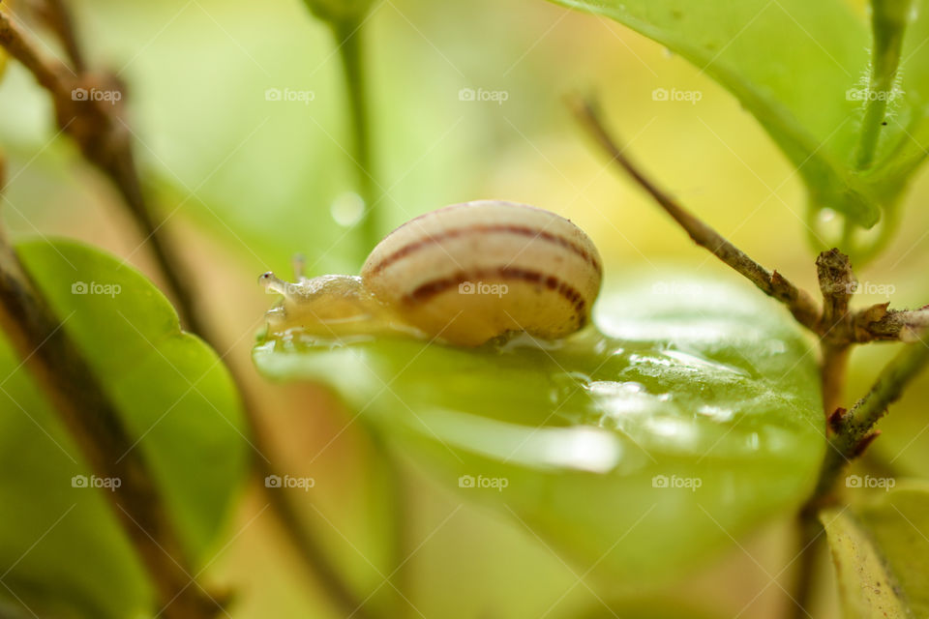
What depth does the camera see the striped shell at (487, 272) at? Answer in a sentence.
Answer: Measured from the camera, the striped shell at (487, 272) is 2 inches away.
How far does the camera sit from the green leaf at (602, 420)? Answer in a sentence.
Answer: In this image, the depth of the green leaf at (602, 420) is roughly 2 inches.
Along the viewing direction, how far away is the brown branch at (702, 229)? Answer in a sentence.
Answer: The z-distance from the camera to the brown branch at (702, 229) is 2 inches.
What's the depth of the spot at pixel (493, 280) in this frame? Answer in a sentence.
Answer: The spot at pixel (493, 280) lies at roughly 2 inches from the camera.
What's the depth of the spot at pixel (505, 389) in this frame? Answer in a sentence.
Answer: The distance between the lens and the spot at pixel (505, 389) is 2 inches.
Work out how far the spot at pixel (631, 422) is from the camera's viewpoint. Answer in a sentence.
Answer: Seen from the camera, the spot at pixel (631, 422) lies at a depth of 2 inches.
